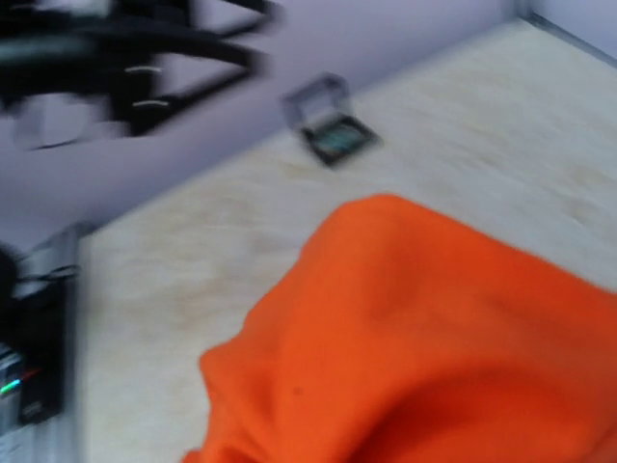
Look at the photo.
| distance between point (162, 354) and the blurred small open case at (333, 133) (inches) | 13.0 |
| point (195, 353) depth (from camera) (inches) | 17.9 |
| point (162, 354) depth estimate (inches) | 18.4 |
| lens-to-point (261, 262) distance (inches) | 19.9 |
